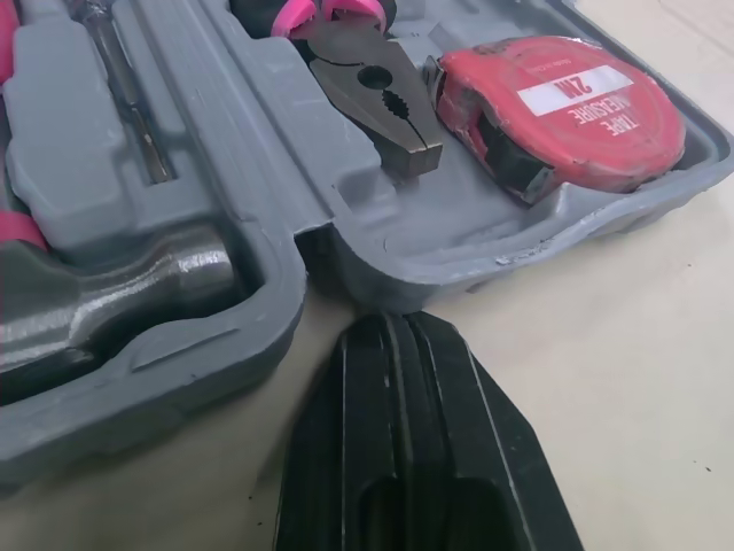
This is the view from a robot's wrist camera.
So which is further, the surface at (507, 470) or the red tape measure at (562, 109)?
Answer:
Looks like the red tape measure at (562, 109).
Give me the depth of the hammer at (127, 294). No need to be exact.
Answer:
The hammer at (127, 294) sits about 3 in away.
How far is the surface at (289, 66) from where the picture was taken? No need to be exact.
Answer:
Approximately 4 in.
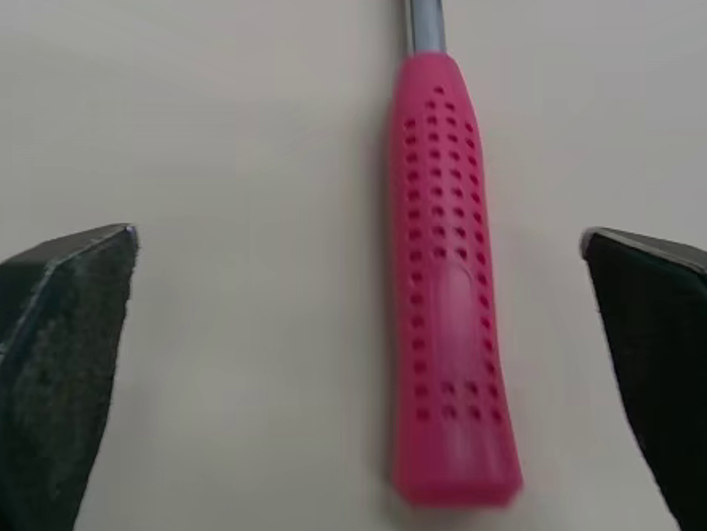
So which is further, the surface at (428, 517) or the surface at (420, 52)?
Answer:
Looks like the surface at (420, 52).
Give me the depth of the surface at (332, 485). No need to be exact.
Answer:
The surface at (332, 485) sits about 4 in away.
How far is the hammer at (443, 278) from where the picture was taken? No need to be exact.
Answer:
Approximately 5 in.
